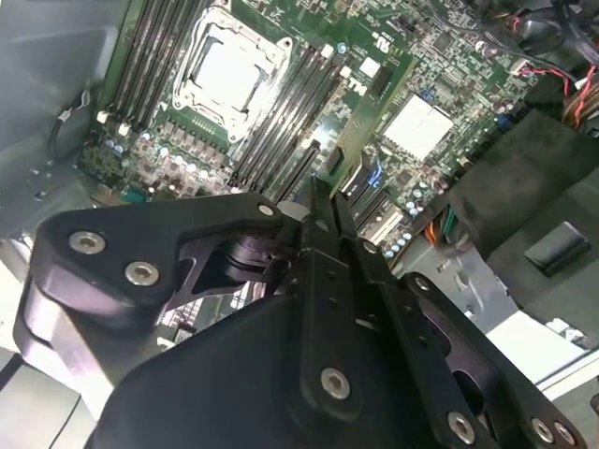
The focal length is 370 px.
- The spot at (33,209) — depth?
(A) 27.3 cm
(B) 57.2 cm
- A
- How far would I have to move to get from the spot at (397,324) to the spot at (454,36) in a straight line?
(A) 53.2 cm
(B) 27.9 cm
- B
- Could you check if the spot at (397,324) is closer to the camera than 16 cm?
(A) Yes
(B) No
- A
